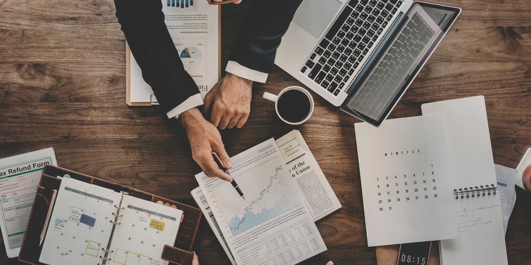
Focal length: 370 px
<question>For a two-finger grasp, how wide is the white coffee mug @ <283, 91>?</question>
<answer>Something like 8.3 cm.</answer>
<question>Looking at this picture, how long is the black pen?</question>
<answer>I'd put the black pen at 13.1 cm.</answer>
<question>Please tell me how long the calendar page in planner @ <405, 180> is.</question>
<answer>I make the calendar page in planner @ <405, 180> about 28.0 cm.</answer>
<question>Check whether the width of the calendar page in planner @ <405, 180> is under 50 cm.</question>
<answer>yes</answer>
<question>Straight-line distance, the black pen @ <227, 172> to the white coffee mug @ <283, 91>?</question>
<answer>Roughly 22.0 cm.</answer>
